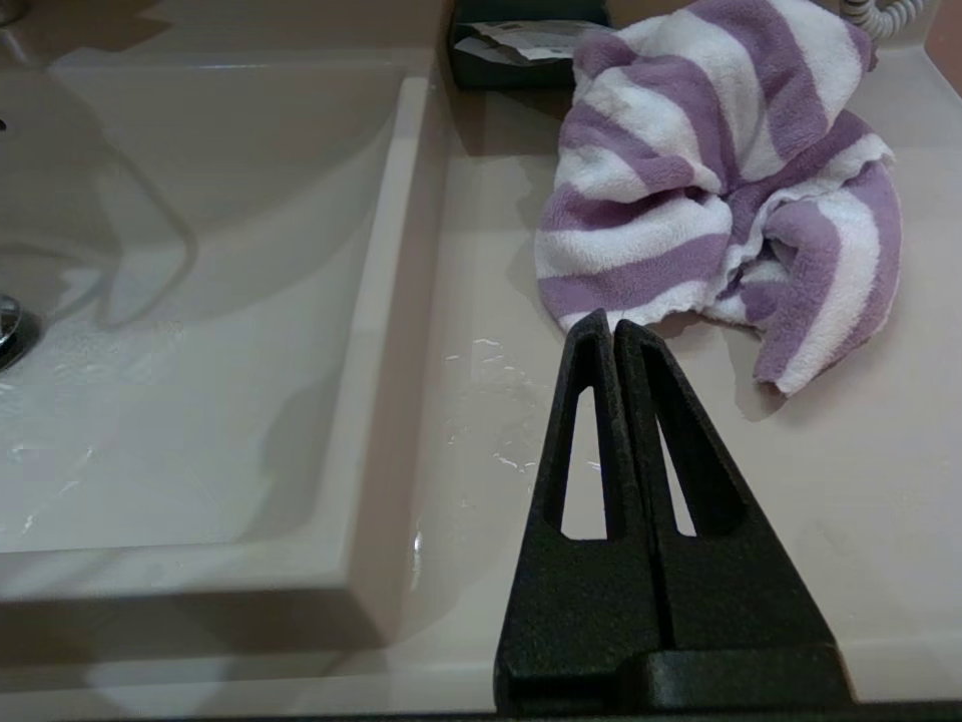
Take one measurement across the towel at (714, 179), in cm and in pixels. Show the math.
Real size ≈ 16.6 cm
Edges: (559, 146), (900, 219)
Size in the image = √((900 − 559)² + (219 − 146)²) = 349 px
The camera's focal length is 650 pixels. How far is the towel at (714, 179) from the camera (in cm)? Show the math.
Depth = focal length × real size / size in the image = 650 × 16.6 / 349 = 30.9 cm
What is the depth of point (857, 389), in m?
0.293
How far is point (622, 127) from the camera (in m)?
0.300
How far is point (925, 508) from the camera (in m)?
0.257
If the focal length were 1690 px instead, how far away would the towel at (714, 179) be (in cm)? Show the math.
Depth = focal length × real size / size in the image = 1690 × 16.6 / 349 = 80.4 cm
